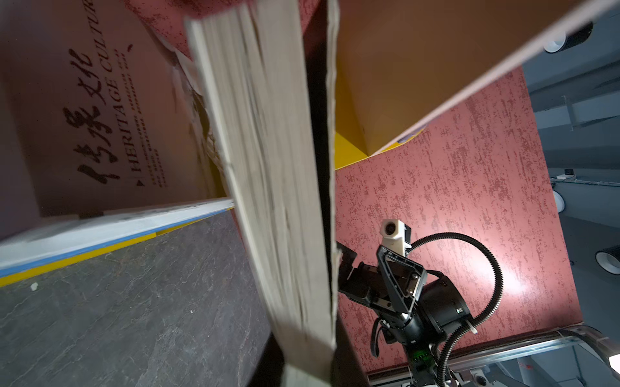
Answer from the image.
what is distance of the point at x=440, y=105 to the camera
about 10.1 centimeters

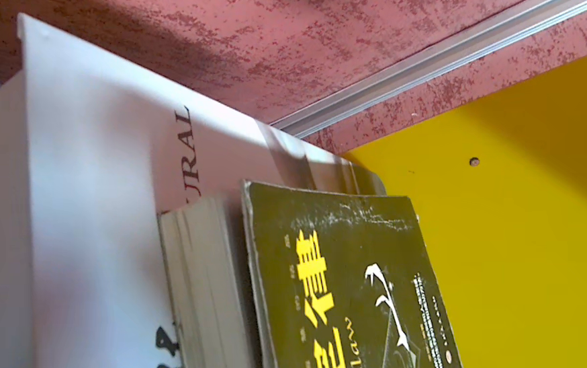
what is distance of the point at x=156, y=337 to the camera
about 10.5 centimeters

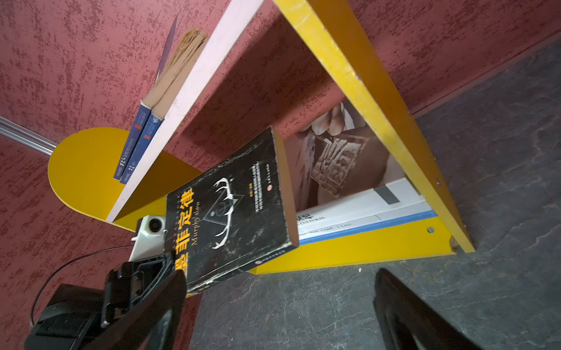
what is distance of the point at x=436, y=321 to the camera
about 6.3 centimeters

